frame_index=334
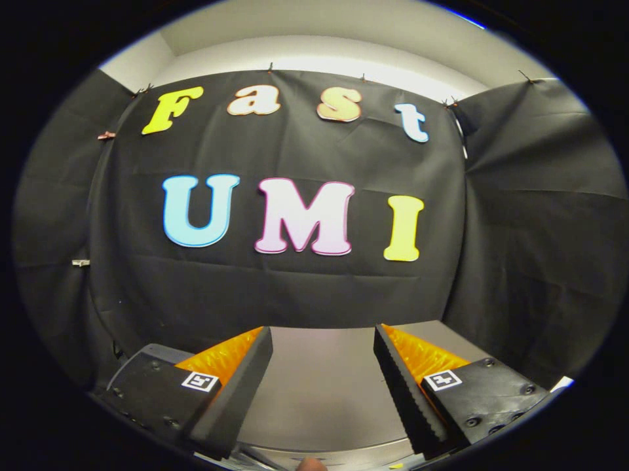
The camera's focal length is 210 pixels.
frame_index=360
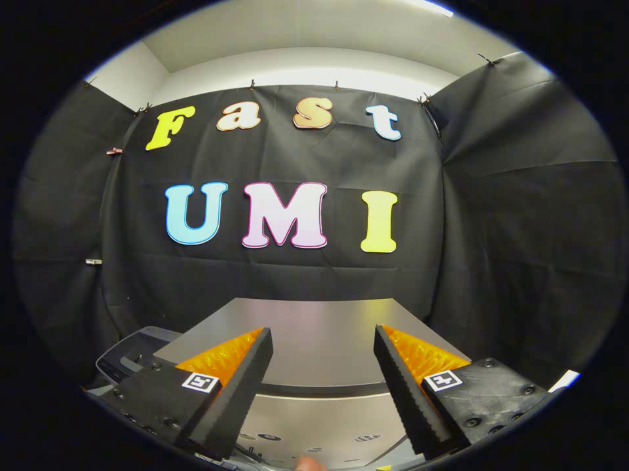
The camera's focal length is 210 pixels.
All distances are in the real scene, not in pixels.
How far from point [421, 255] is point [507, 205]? The distance is about 48 centimetres.
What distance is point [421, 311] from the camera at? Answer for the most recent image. It's 87 centimetres away.
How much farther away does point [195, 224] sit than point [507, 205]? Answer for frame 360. That's about 28 centimetres.
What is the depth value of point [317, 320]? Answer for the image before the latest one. Around 78 centimetres.
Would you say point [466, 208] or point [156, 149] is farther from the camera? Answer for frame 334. Point [466, 208] is deeper.
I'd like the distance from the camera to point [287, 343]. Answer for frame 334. 32 centimetres.
